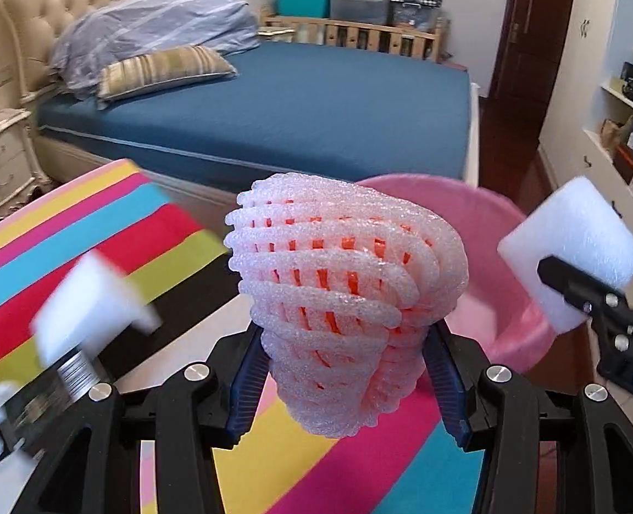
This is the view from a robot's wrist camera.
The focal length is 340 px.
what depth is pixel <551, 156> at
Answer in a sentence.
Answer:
The depth is 1.839 m.
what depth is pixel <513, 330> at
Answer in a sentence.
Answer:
The depth is 0.234 m.
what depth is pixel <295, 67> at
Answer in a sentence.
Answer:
The depth is 1.366 m.
